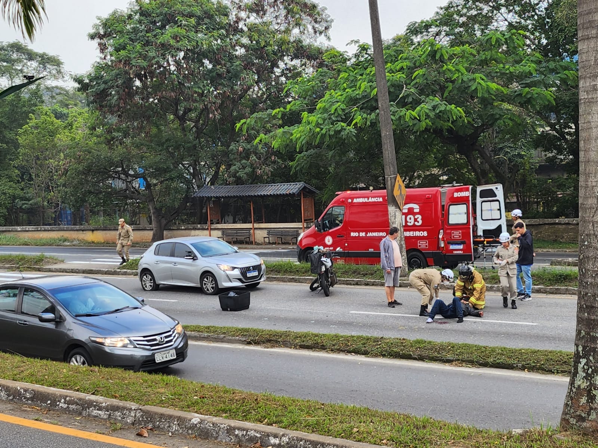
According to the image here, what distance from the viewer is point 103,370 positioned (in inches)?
284

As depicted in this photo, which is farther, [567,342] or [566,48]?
[566,48]

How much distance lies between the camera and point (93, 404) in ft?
19.9

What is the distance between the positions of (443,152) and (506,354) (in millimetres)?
21167

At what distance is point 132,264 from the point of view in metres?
20.8

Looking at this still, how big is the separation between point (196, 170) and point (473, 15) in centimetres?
1765

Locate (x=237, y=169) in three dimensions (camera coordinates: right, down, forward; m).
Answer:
(-3.47, -3.05, 32.12)

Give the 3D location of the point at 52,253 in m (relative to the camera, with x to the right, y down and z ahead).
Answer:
(-12.79, 1.54, 29.72)

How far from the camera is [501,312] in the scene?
469 inches

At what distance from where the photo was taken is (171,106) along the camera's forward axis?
3341cm

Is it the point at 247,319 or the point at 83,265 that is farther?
the point at 83,265

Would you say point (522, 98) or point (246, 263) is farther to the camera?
point (522, 98)

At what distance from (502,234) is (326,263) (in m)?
4.36

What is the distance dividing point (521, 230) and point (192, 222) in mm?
26378

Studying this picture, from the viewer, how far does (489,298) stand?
44.8 ft

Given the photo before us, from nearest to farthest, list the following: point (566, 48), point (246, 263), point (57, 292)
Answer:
point (57, 292) → point (246, 263) → point (566, 48)

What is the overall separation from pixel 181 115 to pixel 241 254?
64.6 ft

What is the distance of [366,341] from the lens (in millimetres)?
9461

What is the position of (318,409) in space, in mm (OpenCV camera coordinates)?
(197, 1862, 5734)

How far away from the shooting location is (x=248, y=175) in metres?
32.5

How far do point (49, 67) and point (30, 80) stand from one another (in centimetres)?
7157

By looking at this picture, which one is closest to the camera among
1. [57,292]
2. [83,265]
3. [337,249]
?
[57,292]

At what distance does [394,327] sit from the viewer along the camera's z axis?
10883 mm
